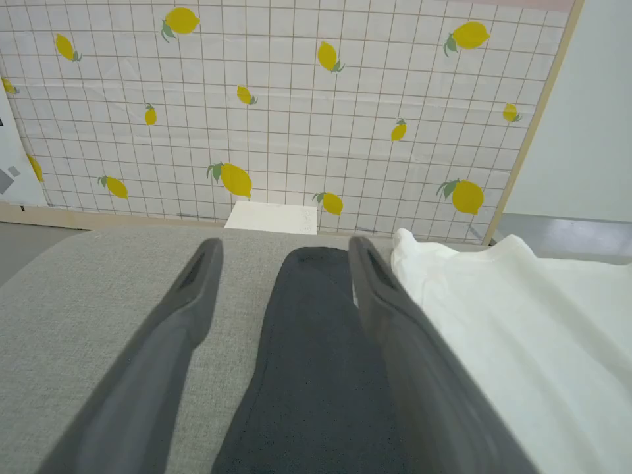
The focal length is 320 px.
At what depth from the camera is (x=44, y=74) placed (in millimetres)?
668

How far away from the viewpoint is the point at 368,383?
0.20 metres

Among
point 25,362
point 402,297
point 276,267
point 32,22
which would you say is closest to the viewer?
point 402,297

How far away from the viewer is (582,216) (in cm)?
113.2

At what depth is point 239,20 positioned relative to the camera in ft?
2.10

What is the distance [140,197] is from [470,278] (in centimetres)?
85.7

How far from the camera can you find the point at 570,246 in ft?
3.92

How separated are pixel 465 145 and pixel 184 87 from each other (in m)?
0.67

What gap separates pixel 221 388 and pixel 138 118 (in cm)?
77.2

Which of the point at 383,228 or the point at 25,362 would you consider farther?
the point at 383,228

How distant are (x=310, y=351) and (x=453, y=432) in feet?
0.49

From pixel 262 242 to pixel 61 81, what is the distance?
75.6 centimetres

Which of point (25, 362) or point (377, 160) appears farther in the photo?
point (377, 160)

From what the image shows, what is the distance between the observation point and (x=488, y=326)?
25.9cm

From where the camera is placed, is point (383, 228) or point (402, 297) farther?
point (383, 228)

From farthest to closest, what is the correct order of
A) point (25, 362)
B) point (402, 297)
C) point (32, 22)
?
point (32, 22) > point (25, 362) > point (402, 297)

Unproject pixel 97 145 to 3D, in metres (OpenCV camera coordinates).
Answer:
(-0.578, -0.242, 0.774)

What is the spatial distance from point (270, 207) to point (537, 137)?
2.577ft

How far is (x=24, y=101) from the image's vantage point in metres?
0.70

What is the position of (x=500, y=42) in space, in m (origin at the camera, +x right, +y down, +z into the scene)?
(0.374, -0.398, 0.685)

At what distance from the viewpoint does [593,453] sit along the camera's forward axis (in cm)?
18.4

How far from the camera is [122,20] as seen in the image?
0.62 metres

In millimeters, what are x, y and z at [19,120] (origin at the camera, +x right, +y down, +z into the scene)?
(-774, -305, 724)
